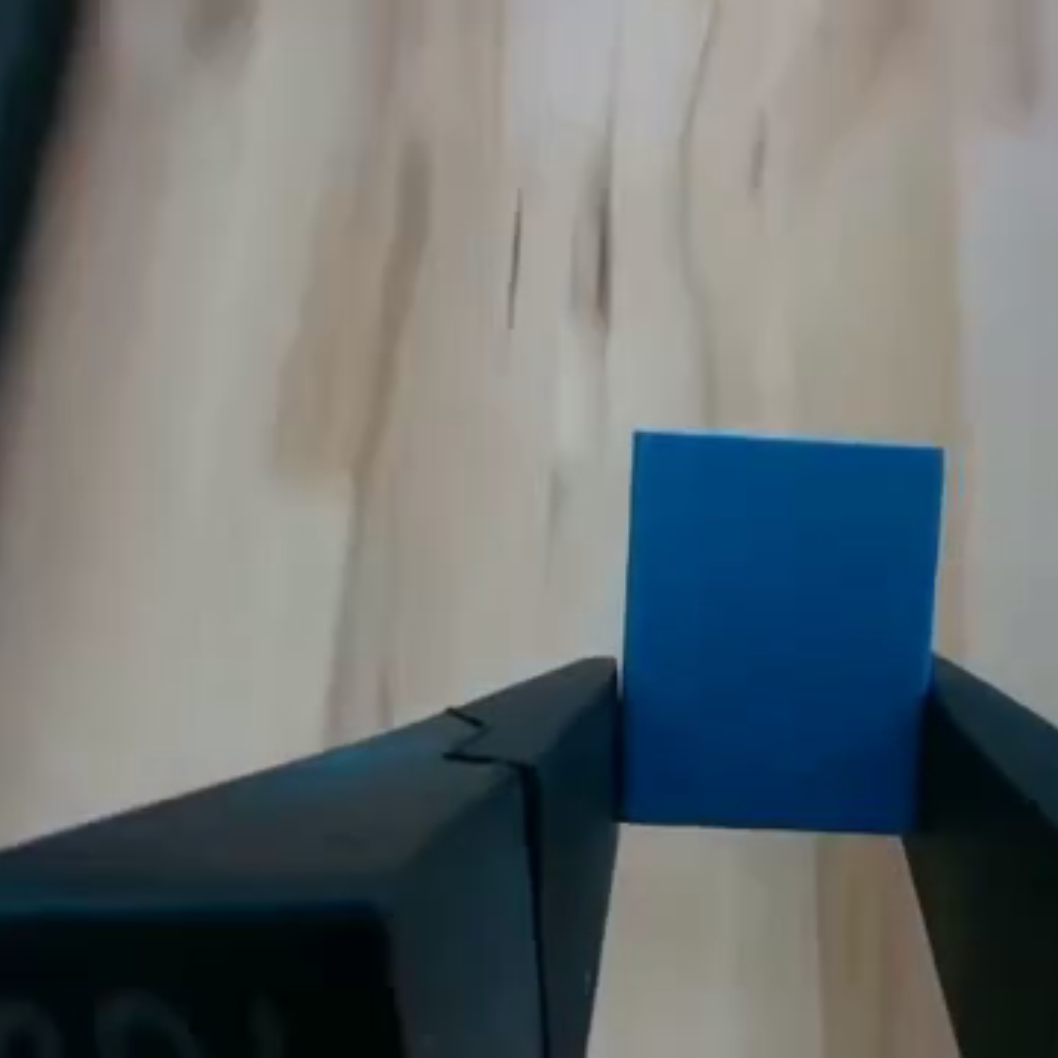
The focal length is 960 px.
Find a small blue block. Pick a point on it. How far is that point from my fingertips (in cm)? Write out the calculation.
Where the fingertips would meet: pixel (750, 705), depth ~ 11.0 cm
Small blue block: pixel (786, 527), depth ~ 9.8 cm
Forward = object depth - fingertip depth = 9.8 - 11.0 = -1.2 cm
Right of the fingertips ~ 0.3 cm
Down from the fingertips ~ -2.0 cm
Straight-line distance = sqrt(forward**2 + right**2 + down**2) = sqrt((-1.2)**2 + 0.3**2 + (-2.0)**2) = 2.4 cm
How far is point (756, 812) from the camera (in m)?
0.097
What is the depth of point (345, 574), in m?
0.208
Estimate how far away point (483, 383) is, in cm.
21.6
